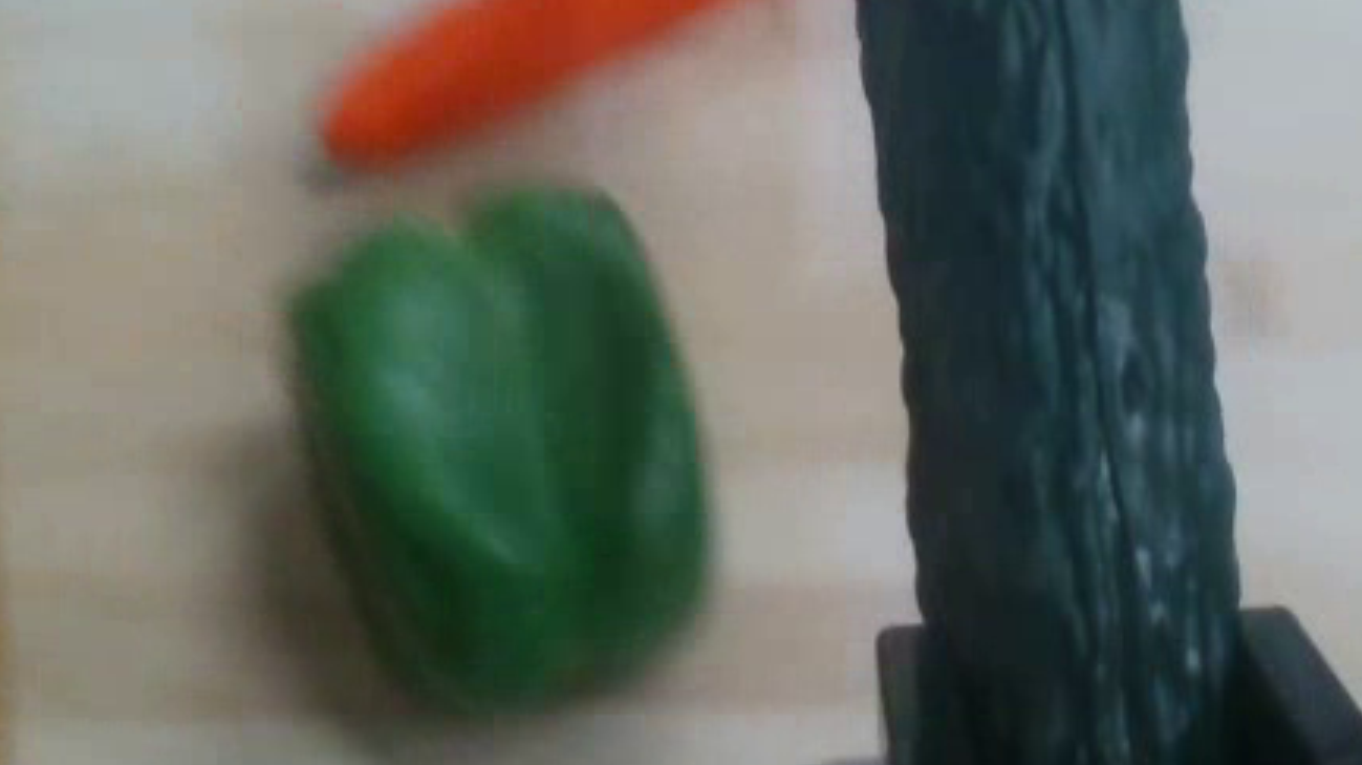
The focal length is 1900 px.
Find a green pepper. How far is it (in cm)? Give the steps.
Position in the image: (498, 413)
Opposite edges: (323, 502), (691, 403)
Size in pixels = sqrt((691 - 323)**2 + (502 - 403)**2) = 381 px
Real size ~ 6.7 cm
Distance from the camera = focal length * real size / size in pixels = 1900 * 6.7 / 381 = 33.4 cm
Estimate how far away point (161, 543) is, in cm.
36.2
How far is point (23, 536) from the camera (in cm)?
36.0
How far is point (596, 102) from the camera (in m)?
0.411
